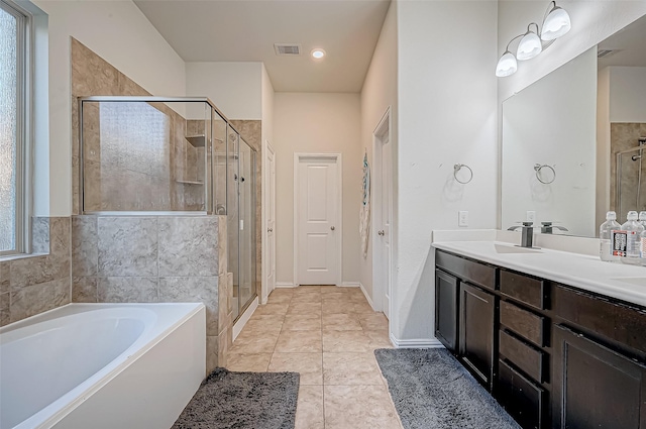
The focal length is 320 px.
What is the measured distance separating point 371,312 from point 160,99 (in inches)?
111

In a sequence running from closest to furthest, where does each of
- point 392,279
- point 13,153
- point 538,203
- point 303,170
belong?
point 13,153, point 538,203, point 392,279, point 303,170

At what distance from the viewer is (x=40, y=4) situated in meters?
1.80

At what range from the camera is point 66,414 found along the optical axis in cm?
94

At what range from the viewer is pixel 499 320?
1.66 metres

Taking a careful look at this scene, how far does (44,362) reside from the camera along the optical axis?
1.52m

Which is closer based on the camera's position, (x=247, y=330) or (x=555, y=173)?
(x=555, y=173)

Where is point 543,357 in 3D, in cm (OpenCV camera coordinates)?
(90, 59, 130)

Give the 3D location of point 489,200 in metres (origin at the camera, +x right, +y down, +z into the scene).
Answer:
(1.35, -0.11, 2.57)

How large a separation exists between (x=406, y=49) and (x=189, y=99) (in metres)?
1.69

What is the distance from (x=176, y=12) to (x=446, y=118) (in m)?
2.56

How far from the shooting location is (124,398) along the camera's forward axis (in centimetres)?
122

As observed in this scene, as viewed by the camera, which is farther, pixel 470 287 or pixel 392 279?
pixel 392 279

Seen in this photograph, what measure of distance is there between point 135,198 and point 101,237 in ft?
1.11

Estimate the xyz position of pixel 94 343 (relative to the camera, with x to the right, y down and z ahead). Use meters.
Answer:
(-1.24, 0.70, 1.72)

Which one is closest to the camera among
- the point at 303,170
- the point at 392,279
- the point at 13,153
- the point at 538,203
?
the point at 13,153

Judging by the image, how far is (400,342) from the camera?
2545mm

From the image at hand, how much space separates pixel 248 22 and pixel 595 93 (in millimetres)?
2790

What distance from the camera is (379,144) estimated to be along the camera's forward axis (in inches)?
140

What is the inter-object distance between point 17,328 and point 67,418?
3.29 feet

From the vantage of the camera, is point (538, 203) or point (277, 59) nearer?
point (538, 203)

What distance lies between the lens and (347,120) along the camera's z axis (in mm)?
4711

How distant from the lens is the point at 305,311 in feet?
11.6
